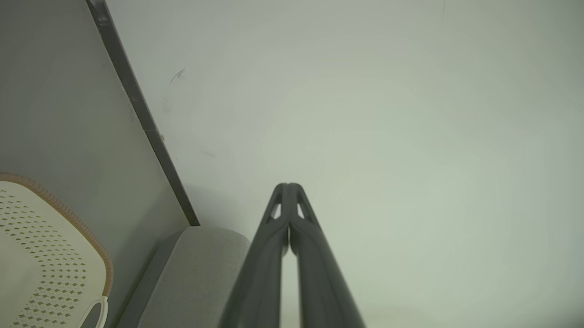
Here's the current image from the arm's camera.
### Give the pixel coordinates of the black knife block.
I don't see a black knife block.

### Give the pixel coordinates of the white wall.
387,114

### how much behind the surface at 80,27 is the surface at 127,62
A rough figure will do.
64 mm

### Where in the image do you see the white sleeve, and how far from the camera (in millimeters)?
I can't tell, because I don't see any white sleeve.

